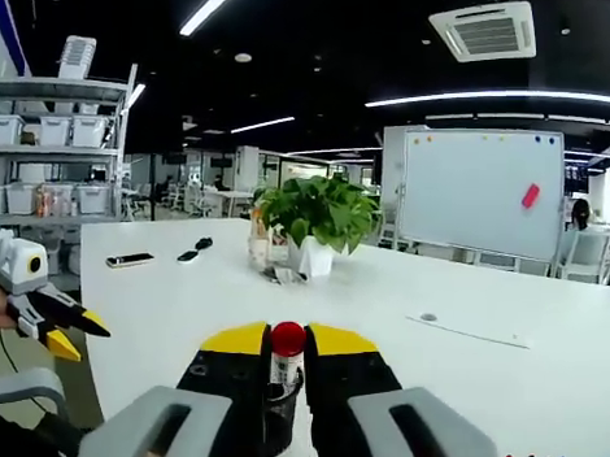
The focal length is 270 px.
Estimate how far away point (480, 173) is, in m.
1.042
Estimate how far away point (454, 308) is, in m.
0.533
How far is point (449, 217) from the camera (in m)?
1.178
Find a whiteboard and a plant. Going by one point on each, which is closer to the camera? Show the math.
Whiteboard: at (469, 177), depth ~ 109.2 cm
Plant: at (330, 209), depth ~ 71.7 cm
Comparison: 71.7 < 109.2
Closer: plant
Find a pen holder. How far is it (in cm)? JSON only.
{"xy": [280, 396], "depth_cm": 18.2}
